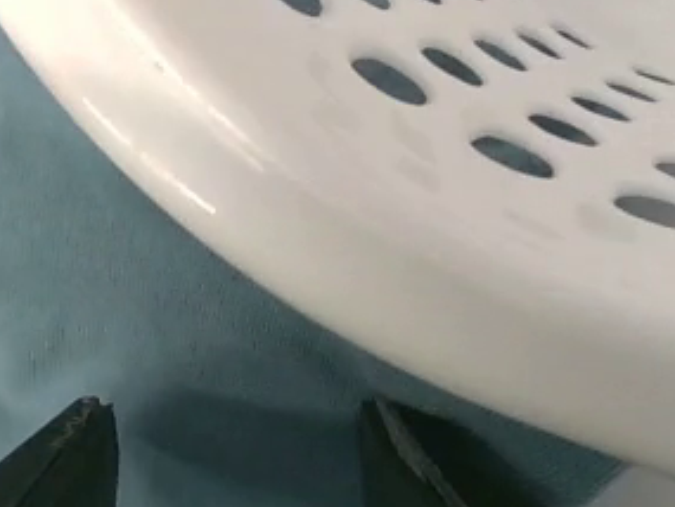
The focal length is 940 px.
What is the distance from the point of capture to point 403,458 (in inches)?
4.59

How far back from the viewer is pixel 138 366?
0.503 feet

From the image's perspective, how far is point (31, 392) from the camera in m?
0.162

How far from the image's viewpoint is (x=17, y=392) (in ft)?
0.535

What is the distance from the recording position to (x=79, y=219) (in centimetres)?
15.5

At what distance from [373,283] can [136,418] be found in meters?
0.105

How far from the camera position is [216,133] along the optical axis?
0.201 ft

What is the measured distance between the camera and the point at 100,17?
0.063 m

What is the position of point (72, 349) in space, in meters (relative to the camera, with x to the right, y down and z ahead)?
(-0.046, 0.017, 0.158)

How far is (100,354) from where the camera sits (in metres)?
0.156

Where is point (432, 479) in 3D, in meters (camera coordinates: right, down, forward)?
(0.011, 0.026, 0.107)

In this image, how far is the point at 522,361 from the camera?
0.059m

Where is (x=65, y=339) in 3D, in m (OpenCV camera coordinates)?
(-0.047, 0.015, 0.158)
